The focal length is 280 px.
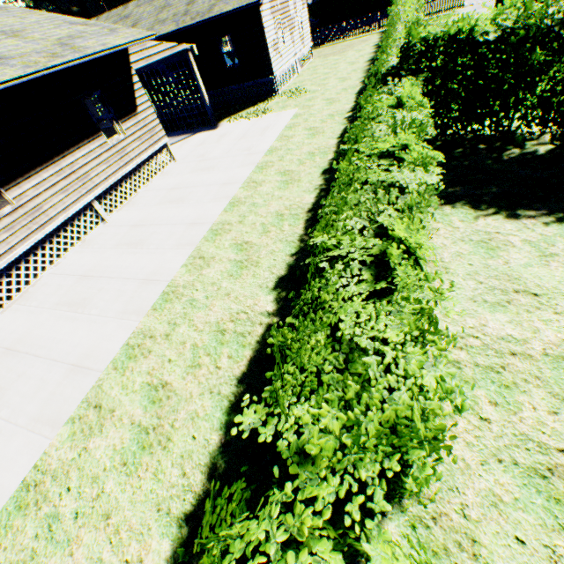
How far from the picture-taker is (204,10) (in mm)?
15961

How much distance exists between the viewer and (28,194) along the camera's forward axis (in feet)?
27.5

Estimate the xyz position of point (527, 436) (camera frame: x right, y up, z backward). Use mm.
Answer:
(2922, -1841, -3357)

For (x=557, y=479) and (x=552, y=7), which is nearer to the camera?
(x=557, y=479)

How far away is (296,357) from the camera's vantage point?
2617 mm

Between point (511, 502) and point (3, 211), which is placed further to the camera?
point (3, 211)

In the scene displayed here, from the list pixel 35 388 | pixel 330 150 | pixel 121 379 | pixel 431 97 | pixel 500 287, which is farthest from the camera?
pixel 330 150

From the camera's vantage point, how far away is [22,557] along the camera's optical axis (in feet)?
12.3

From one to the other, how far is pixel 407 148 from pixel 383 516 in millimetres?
5438

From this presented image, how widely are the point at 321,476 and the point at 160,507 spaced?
10.6 ft

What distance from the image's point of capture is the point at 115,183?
10992 mm

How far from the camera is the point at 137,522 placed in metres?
3.71

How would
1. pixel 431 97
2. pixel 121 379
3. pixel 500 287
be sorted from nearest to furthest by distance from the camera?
pixel 500 287
pixel 121 379
pixel 431 97

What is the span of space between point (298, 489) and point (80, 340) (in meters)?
6.40

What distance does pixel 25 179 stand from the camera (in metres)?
8.28

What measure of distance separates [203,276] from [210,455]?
4.07 m

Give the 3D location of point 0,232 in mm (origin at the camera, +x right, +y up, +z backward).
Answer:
(-7816, 1382, -7828)

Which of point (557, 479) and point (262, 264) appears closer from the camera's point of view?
point (557, 479)

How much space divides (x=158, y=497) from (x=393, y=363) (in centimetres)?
382

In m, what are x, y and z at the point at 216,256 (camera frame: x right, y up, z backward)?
(-1.74, 0.69, -7.49)

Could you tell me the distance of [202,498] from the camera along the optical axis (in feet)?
12.2

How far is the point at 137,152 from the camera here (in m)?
11.8

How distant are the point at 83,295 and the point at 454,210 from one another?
381 inches
